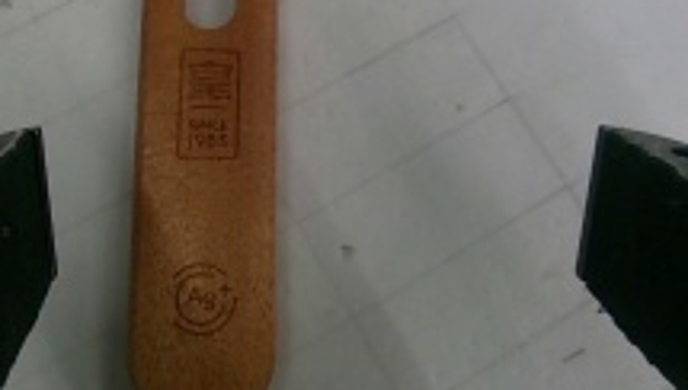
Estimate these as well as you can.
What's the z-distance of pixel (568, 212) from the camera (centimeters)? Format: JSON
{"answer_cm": 13.7}
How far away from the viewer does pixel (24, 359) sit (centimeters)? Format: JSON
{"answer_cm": 11.7}
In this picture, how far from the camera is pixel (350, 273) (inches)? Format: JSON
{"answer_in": 5.1}
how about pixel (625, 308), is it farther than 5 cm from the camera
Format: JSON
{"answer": true}
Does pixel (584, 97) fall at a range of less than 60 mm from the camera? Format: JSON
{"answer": false}
